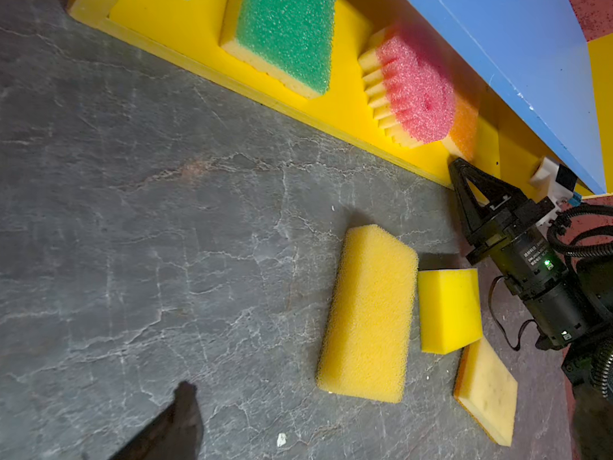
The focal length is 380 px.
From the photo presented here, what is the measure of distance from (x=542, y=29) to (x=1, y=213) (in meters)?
0.36

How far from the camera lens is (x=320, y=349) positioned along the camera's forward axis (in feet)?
0.92

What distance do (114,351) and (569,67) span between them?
16.58 inches

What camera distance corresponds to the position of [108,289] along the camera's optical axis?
204 mm

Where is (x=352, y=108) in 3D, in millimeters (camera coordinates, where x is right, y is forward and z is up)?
(40, 308, 94)

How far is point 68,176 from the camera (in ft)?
0.65

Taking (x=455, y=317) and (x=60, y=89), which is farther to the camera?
(x=455, y=317)

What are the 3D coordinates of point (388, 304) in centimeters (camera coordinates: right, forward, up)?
(6.5, 29.3, -5.3)

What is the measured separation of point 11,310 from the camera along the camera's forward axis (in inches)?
7.19

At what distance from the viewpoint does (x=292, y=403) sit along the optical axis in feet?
0.86

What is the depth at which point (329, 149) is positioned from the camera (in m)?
0.30

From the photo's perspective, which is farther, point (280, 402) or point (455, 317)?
point (455, 317)

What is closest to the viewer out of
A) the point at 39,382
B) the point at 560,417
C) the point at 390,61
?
the point at 39,382

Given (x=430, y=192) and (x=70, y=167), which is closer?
(x=70, y=167)

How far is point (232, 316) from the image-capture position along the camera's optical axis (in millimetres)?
241

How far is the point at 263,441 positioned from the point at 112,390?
0.09 m

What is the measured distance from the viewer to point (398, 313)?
300 mm

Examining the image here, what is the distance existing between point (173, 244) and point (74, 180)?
0.168ft

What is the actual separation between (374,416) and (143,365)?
0.18 m

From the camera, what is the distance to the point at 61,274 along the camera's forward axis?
193 mm

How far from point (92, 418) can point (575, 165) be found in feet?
1.26

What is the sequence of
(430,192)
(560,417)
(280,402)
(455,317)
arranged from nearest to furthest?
(280,402), (455,317), (430,192), (560,417)

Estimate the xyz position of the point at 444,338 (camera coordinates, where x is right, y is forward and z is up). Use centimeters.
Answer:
(12.9, 34.5, -9.4)
